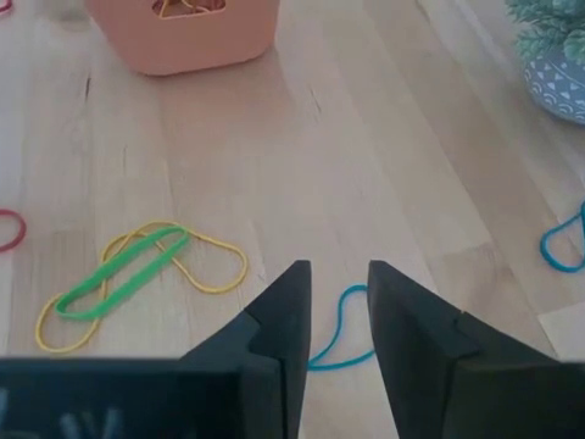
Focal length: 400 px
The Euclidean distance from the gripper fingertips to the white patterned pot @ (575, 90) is 247 mm.
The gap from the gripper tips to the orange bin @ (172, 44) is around 241 mm.
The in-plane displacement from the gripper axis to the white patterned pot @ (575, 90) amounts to 168 mm to the right and 44 mm up.
